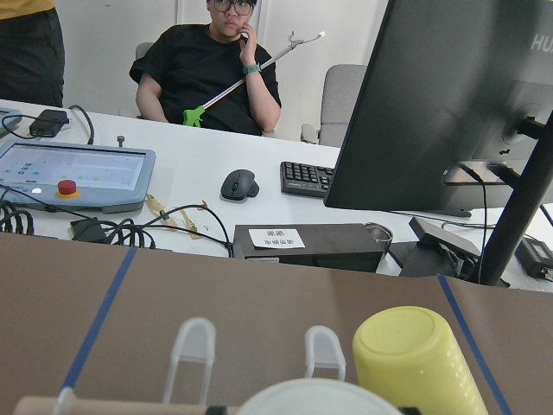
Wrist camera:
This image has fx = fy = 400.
A pointer held at the mouse should indicate the monitor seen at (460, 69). Which way in the image does it aim horizontally, left or right?

Right.

Viewing this photo on a small screen that starts at the top and scrolls down, which of the monitor or the mouse comes into view first?

The monitor.

To stop the monitor from being pushed sideways into the mouse, which side of the monitor should a stopper go on, left or right, as the camera sees it?

Left.

Were both items moved onto the same ray from the camera without changing their distances, which would be the occluder, the mouse or the monitor?

The monitor.

In a depth map from this camera where larger values mean farther, would the monitor have a smaller value than the mouse?

Yes.

If the robot collected items in top-down order as shown in the photo, which of the monitor or the mouse would be collected earlier?

The monitor.

